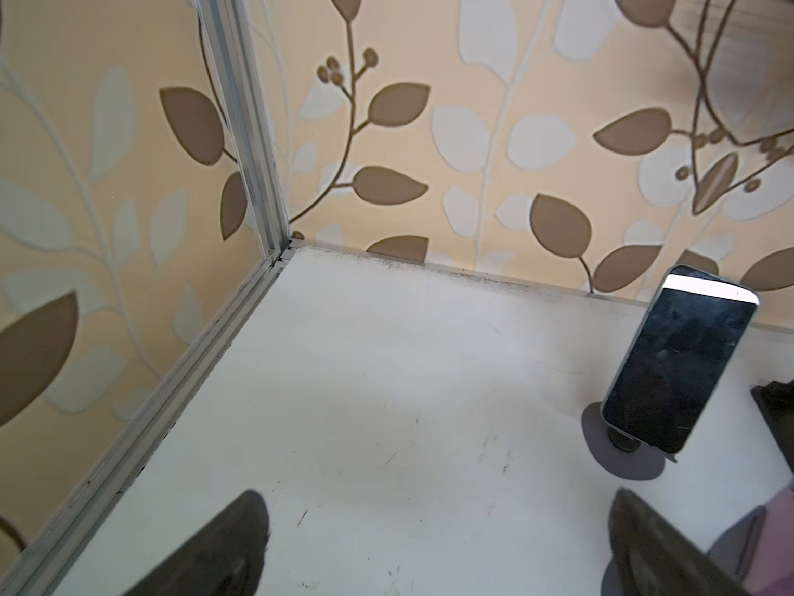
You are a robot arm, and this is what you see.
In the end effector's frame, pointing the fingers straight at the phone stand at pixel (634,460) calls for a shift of 20.1 cm to the right and 19.9 cm down.
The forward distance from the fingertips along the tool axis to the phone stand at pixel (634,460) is 19.0 cm.
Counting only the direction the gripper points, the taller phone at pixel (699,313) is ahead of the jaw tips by 19.9 cm.
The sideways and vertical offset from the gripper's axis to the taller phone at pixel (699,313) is 22.3 cm to the right and 4.7 cm down.
